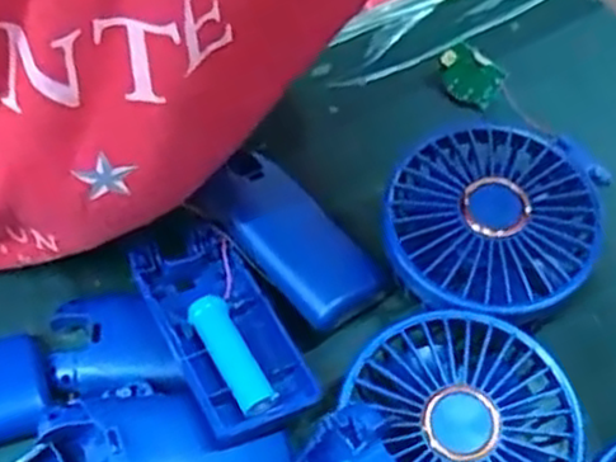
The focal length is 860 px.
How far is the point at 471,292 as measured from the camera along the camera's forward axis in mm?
339

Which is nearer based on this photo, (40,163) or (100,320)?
(40,163)

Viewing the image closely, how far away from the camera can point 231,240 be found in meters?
0.367

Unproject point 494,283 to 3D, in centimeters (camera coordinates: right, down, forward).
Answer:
(7.3, 2.1, 33.9)

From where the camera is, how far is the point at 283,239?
1.214ft

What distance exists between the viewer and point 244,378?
32.9cm

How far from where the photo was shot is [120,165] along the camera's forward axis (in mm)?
281

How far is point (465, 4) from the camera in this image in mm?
455

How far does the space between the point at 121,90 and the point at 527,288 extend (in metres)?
0.176

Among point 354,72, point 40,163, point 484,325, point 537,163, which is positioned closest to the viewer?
point 40,163

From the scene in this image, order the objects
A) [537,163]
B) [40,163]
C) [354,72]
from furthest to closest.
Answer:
[354,72]
[537,163]
[40,163]

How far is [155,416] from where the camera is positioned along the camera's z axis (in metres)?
0.320

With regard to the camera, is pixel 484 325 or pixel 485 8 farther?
pixel 485 8

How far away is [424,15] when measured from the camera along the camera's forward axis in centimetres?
45.1

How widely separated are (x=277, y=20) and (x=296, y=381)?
0.453ft

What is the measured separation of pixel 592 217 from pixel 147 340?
0.189 m

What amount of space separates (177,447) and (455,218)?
142mm

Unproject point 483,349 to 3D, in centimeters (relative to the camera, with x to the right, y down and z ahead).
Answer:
(6.6, 4.5, 32.3)

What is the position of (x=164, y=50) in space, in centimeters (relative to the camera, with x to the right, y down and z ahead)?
(-4.1, -5.2, 24.8)

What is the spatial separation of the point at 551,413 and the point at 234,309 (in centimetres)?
13.0

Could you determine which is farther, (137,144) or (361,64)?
(361,64)

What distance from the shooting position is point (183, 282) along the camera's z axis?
0.362 m

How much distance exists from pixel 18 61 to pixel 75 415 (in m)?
0.126
